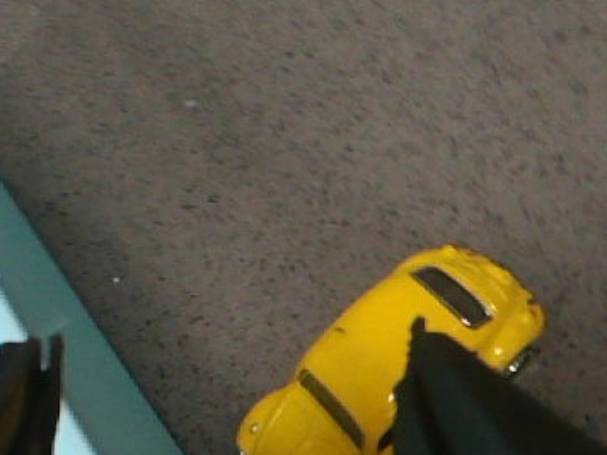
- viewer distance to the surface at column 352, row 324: 263 millimeters.
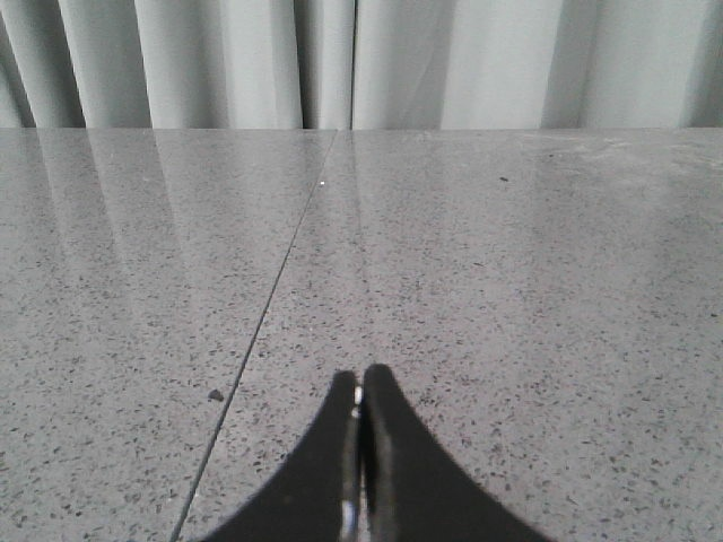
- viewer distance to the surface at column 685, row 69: 633 millimeters.
